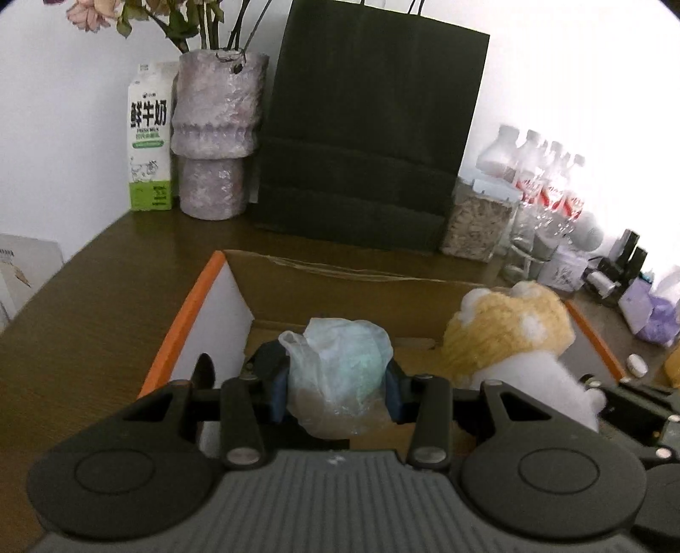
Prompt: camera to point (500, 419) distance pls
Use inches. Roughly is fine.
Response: 3 inches

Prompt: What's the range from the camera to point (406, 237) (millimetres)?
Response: 433 millimetres

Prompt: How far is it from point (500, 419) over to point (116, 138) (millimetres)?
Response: 671 millimetres

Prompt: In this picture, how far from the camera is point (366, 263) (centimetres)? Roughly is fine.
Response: 40 centimetres

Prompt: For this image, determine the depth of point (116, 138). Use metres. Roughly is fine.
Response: 0.44 metres

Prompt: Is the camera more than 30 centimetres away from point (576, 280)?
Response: Yes

